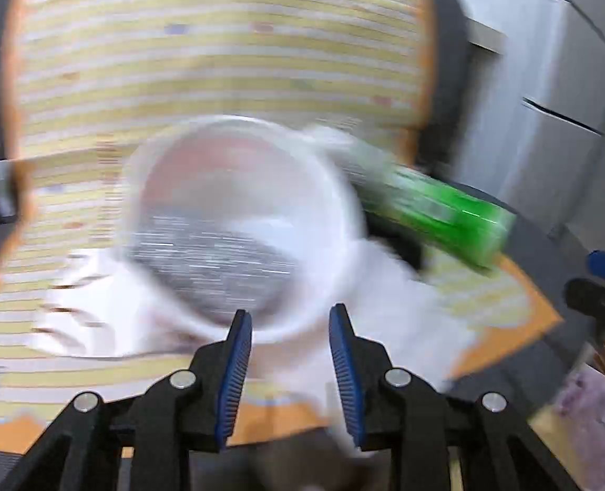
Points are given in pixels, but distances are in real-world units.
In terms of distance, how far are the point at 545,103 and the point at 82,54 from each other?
0.81 meters

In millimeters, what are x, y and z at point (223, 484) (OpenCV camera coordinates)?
(-45, 142, 149)

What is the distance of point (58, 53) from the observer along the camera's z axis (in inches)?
9.81

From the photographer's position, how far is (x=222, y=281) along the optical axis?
0.586ft

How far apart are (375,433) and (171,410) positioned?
0.154 feet

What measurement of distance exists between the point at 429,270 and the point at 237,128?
0.746ft

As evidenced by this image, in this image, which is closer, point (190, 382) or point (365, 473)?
point (190, 382)

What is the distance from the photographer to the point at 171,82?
0.31m

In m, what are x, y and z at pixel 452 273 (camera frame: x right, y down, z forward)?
(0.156, 0.030, 0.310)

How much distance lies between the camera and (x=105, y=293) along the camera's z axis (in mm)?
231

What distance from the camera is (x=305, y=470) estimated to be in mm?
158

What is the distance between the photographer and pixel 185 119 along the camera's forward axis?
34.1 cm

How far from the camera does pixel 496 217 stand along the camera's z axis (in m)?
0.29

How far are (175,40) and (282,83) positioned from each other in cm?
13.7

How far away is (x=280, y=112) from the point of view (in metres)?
0.37

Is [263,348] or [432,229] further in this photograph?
[432,229]

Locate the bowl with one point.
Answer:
(237, 222)

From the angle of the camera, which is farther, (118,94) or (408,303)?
(118,94)
